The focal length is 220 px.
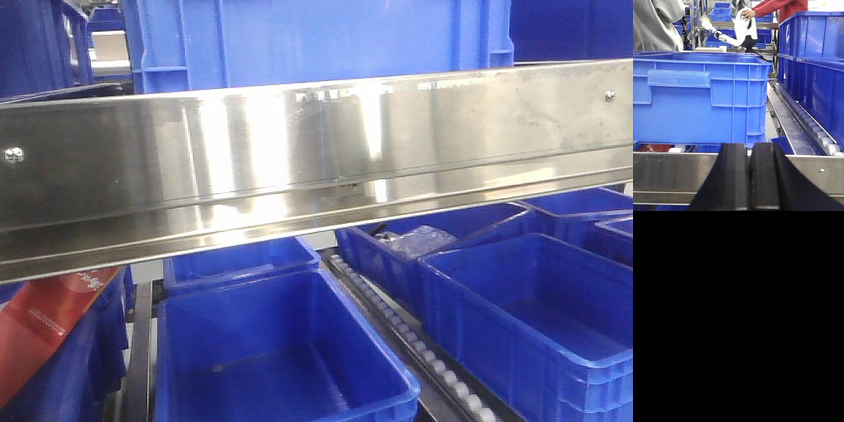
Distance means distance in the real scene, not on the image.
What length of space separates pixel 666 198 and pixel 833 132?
0.354 metres

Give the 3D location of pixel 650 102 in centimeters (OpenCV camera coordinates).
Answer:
(-15.7, -0.6, 39.8)

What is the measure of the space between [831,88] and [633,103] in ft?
1.315

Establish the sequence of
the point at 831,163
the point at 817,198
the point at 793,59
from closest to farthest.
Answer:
the point at 817,198
the point at 831,163
the point at 793,59

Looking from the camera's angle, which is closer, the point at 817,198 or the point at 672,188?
the point at 817,198

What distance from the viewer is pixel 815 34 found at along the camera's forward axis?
2.524 feet

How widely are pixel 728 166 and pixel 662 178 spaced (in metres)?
0.313

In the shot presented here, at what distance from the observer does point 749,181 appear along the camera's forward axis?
8.6 centimetres

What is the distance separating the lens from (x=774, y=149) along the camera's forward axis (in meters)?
0.106

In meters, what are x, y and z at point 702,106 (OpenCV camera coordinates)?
(-0.065, 0.001, 0.400)

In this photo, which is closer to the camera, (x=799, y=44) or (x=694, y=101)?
(x=694, y=101)

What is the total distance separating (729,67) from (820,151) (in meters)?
0.271

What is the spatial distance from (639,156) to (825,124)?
0.406 metres

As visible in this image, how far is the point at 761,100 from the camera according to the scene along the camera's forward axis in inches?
15.72

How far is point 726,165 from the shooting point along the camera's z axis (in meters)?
0.094

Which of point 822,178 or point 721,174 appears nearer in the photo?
point 721,174

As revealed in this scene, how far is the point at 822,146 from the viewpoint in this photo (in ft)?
1.534

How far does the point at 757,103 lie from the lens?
399 mm

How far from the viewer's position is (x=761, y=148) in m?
0.107

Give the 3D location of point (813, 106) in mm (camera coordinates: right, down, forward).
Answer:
(215, 2, 613)

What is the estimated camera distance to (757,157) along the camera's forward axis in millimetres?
100

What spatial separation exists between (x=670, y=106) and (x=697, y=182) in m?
0.141

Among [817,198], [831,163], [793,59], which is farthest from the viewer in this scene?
[793,59]
